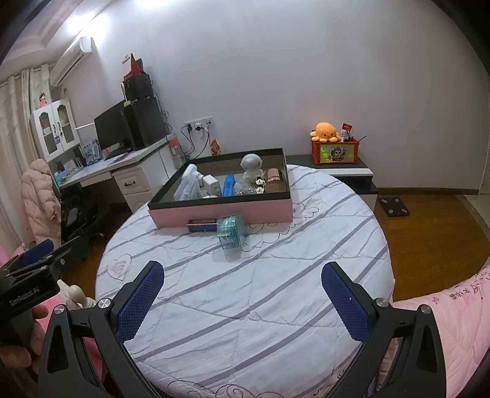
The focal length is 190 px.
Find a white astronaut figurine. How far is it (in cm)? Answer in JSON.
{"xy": [250, 163], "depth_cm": 42.5}
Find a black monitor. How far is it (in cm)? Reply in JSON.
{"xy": [111, 125], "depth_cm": 129.8}
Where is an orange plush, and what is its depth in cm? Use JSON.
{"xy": [325, 133], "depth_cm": 108.1}
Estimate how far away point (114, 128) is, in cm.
131.6
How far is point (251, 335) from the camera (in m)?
0.175
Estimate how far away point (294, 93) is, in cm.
113.8
